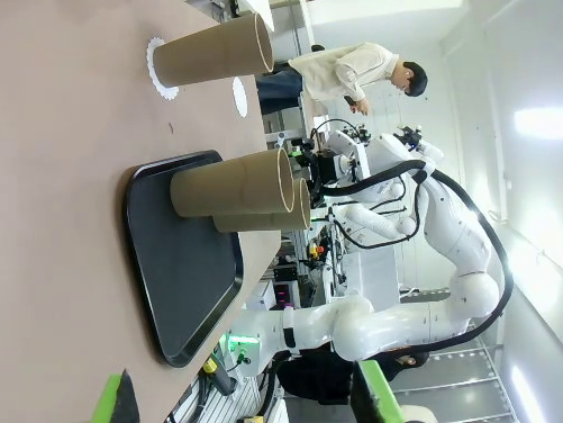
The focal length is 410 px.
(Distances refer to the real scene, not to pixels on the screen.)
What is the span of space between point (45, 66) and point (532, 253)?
4.030 m

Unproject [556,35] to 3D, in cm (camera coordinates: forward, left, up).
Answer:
(246.9, -218.9, 140.1)

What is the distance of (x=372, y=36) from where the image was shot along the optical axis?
4.408m

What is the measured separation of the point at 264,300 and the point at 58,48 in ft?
7.103

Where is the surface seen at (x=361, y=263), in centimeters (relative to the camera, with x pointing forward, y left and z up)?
(270.3, -54.2, -34.8)

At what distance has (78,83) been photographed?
37.1cm

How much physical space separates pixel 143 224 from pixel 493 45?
14.118 ft

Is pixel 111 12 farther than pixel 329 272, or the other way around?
pixel 329 272

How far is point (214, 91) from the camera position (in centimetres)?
76.5

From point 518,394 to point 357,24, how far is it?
423.8cm

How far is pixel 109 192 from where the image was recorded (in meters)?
0.412

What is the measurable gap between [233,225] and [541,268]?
355.9cm

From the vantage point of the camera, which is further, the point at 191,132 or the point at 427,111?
the point at 427,111

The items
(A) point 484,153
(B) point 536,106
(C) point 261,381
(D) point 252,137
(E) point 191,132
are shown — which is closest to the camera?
(E) point 191,132

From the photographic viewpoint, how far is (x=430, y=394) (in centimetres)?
373.3

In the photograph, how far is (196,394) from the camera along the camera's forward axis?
830 mm

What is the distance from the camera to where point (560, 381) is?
8.947ft

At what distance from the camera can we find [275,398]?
1.305 metres

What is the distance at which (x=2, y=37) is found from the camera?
26.7cm

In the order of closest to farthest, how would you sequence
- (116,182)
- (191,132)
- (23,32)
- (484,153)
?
(23,32), (116,182), (191,132), (484,153)

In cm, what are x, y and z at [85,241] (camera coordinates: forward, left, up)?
(36.3, 18.9, -2.7)

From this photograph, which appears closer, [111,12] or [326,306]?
[111,12]

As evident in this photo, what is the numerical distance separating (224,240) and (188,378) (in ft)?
0.871
